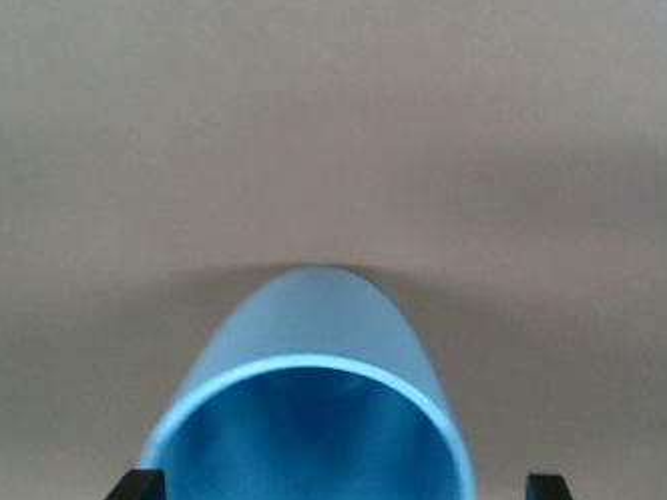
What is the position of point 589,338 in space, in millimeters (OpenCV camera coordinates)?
(96, 33, 284)

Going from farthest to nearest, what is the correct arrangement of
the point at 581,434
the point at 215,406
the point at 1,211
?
the point at 581,434
the point at 1,211
the point at 215,406

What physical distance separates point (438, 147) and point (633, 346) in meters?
0.107

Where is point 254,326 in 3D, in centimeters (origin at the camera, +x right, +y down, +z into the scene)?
(-2.1, 2.0, 21.4)

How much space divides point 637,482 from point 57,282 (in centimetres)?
23.2

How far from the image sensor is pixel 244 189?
0.269m

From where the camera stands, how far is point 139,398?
29.2 cm

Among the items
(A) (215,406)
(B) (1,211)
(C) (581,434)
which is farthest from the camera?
(C) (581,434)

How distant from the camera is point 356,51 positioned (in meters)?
0.255

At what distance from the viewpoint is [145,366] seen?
11.35 inches

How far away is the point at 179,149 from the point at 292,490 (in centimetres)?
11.7

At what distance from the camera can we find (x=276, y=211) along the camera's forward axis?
0.889 ft

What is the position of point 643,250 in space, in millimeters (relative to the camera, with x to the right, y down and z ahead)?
(113, 0, 274)

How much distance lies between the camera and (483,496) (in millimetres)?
303

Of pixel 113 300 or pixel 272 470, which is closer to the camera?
pixel 272 470

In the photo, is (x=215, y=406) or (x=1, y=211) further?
(x=1, y=211)

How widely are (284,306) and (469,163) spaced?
0.086m

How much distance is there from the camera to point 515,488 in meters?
0.302

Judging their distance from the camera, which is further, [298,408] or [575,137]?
[298,408]

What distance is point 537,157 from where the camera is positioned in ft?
0.867

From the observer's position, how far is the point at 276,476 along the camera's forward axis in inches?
9.94

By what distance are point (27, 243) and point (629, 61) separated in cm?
21.5

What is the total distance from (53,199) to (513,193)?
0.157m
